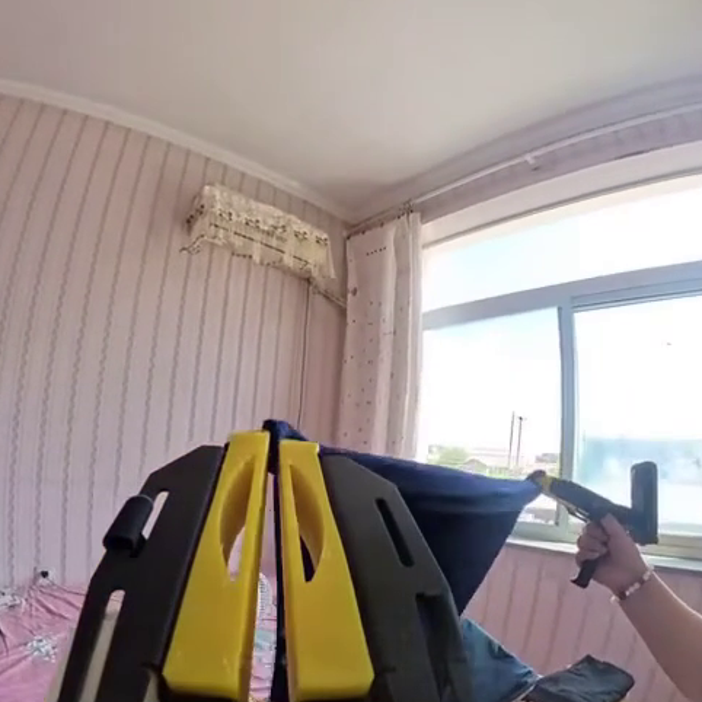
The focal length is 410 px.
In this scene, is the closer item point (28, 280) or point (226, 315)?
point (28, 280)

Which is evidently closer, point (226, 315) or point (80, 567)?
point (80, 567)

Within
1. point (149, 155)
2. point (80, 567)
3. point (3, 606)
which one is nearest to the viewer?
point (3, 606)

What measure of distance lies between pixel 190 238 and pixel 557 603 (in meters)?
2.55

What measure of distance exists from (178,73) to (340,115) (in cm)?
88.4

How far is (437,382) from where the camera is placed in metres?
2.49

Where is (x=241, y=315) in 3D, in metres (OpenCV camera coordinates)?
(-0.609, -0.211, 2.273)

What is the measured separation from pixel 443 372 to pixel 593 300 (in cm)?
96.0

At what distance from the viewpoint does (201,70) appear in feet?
5.78

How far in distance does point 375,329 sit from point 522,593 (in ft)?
5.44

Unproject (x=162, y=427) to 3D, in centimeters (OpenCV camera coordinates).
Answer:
(-92.1, 35.5, 185.0)

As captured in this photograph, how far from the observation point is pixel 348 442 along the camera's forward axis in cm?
237.9

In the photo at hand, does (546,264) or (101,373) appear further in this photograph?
(546,264)

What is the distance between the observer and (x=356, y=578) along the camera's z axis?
7.2cm

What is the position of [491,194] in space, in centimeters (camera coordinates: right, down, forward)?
(86.5, -96.7, 242.0)

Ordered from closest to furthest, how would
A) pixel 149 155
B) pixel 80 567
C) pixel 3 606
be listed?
pixel 3 606 < pixel 80 567 < pixel 149 155

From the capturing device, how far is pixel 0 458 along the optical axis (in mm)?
1295

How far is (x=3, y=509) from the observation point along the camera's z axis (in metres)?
1.26

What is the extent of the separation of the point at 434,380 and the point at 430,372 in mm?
72

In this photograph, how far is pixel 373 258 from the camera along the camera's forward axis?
2.73 metres

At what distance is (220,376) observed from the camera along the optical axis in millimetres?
2119

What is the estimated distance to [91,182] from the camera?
5.838 feet

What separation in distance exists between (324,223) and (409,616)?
2.95m
